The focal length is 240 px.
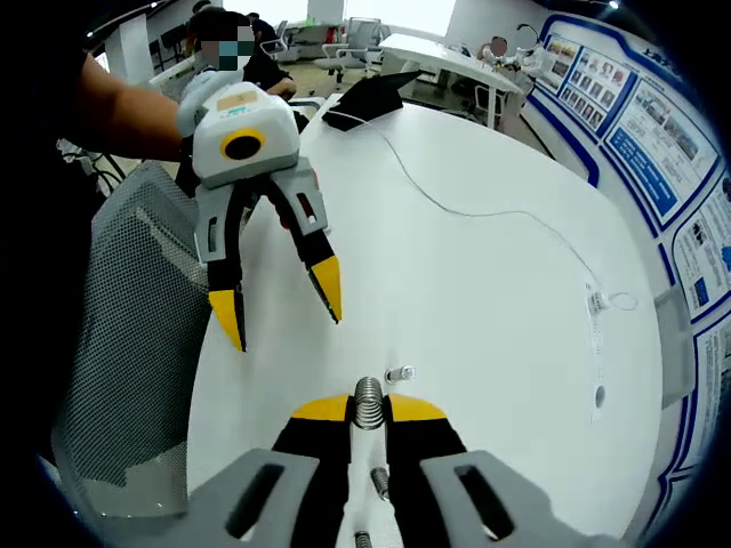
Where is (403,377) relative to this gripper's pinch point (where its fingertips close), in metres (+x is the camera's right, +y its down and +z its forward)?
(0.022, 0.013, 0.052)

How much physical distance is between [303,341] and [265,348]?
0.041 m

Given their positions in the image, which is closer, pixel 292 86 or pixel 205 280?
pixel 205 280

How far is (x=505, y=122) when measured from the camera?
1714 millimetres

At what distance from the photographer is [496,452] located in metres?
0.199

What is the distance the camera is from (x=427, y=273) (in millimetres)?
288

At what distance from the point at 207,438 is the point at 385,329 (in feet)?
0.777

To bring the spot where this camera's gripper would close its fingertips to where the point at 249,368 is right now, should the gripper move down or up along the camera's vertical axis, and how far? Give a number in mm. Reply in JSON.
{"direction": "down", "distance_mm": 27}

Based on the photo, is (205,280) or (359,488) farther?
(205,280)

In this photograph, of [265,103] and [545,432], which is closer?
[265,103]

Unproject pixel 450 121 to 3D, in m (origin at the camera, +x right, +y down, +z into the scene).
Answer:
(0.210, -0.418, 0.500)

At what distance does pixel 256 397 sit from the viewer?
20.3 cm

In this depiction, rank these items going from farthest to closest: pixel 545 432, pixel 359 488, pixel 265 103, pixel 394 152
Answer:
pixel 394 152 > pixel 545 432 > pixel 359 488 > pixel 265 103

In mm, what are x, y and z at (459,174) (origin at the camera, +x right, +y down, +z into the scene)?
(165, -198, 389)

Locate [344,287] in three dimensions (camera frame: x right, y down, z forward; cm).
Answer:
(-2.8, 0.5, 26.8)

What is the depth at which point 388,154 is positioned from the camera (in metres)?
0.387

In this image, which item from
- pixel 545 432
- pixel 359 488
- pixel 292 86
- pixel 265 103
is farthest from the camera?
pixel 292 86

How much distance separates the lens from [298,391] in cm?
21.3

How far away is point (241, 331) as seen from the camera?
159 millimetres

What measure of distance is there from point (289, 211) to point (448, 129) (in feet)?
1.645

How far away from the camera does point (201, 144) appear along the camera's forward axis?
9.7 cm

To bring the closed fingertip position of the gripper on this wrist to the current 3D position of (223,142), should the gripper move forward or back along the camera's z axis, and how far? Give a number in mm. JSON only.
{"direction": "back", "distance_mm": 23}

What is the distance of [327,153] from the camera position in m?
0.371

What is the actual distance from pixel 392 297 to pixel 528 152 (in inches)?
24.87

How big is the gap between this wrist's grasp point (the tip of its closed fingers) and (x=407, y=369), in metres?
0.060

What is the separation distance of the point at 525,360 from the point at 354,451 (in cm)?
23.3

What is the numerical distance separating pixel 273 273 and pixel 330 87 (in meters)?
2.857
